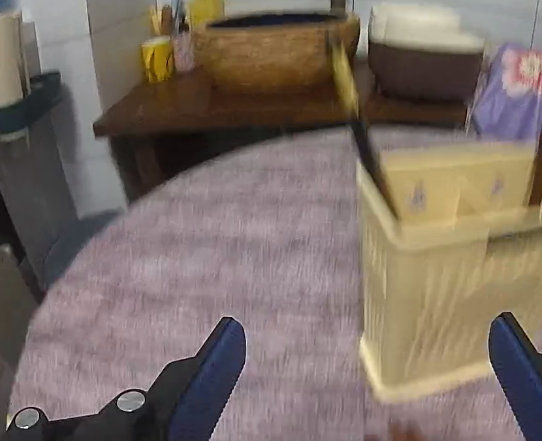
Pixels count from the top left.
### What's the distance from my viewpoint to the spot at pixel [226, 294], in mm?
I'd say 365 millimeters.

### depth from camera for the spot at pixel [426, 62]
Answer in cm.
Looks like 65.1 centimeters.

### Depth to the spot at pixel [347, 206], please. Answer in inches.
The camera is 18.0 inches from the spot at pixel [347, 206].

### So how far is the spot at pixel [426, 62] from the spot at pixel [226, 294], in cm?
About 55.6 centimeters, straight-line.

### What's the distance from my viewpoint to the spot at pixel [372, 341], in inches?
Close to 10.5 inches.

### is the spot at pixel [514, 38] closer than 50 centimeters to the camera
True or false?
False.

